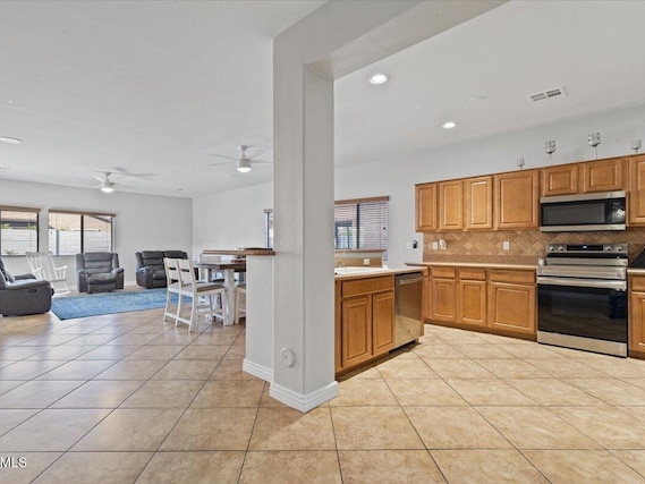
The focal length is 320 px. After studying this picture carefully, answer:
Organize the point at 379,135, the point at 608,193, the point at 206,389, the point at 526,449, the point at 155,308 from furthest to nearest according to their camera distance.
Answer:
the point at 155,308, the point at 379,135, the point at 608,193, the point at 206,389, the point at 526,449

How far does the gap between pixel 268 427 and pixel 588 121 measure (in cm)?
469

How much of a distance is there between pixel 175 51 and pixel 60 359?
3.02 m

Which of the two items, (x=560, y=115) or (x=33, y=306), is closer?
(x=560, y=115)

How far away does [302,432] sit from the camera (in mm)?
1941

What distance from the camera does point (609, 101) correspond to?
3.55m

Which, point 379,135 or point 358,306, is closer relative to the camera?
point 358,306

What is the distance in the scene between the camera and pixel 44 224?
736 cm

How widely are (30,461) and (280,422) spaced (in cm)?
132

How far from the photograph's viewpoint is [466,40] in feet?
7.99

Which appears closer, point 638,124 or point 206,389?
point 206,389

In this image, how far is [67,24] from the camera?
2.12 m

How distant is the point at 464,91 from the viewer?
3238 mm

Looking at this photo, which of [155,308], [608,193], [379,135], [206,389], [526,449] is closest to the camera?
[526,449]

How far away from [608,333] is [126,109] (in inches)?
220

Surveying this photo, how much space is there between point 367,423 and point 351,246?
4198 mm

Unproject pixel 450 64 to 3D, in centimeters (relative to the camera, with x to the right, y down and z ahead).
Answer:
(106, -148, 275)

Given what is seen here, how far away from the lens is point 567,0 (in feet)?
6.83

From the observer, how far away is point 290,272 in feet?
7.43

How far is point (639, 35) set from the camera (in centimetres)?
245

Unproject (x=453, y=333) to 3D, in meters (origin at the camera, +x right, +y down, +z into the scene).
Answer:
(1.65, 1.16, 4.18)

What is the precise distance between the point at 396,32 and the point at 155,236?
9153 mm

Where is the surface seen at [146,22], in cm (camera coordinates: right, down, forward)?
(-119, -149, 214)
